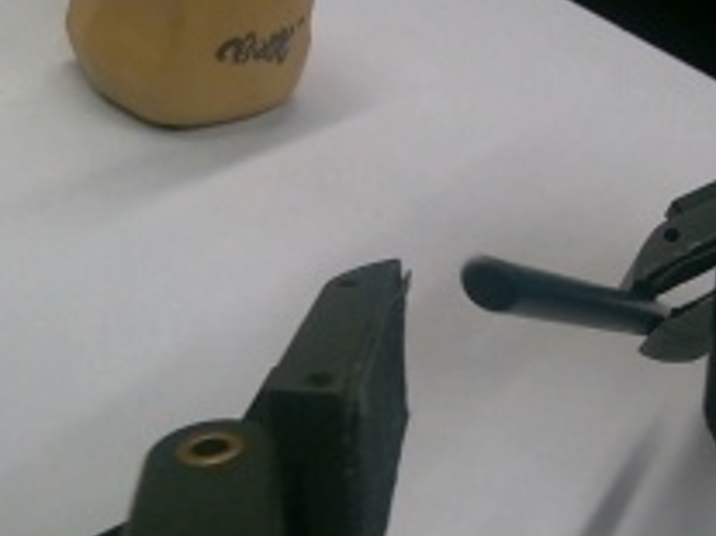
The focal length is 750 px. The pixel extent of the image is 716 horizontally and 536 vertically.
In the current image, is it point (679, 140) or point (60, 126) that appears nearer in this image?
point (60, 126)

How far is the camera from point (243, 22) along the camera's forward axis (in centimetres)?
26.7

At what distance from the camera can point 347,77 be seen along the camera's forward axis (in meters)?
0.350

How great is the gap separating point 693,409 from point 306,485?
0.661 ft

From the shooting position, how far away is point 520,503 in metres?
0.197

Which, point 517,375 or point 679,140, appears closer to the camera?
point 517,375

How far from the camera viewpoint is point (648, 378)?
0.245 m

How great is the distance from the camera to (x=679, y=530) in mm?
200

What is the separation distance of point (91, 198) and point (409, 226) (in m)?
0.104

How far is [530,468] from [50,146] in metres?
0.184

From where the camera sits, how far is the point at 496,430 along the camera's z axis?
21.4cm

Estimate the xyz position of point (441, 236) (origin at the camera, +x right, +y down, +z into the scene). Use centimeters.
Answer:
(3.1, -1.1, 27.8)

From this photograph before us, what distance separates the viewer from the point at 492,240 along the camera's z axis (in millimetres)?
284

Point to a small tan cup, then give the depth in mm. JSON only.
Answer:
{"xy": [198, 12], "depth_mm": 258}

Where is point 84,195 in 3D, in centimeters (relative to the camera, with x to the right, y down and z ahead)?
(-8.2, -2.2, 25.0)

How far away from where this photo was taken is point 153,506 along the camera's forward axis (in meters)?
0.067

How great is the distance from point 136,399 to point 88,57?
137mm

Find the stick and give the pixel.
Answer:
[555, 299]

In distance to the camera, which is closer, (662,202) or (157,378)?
(157,378)
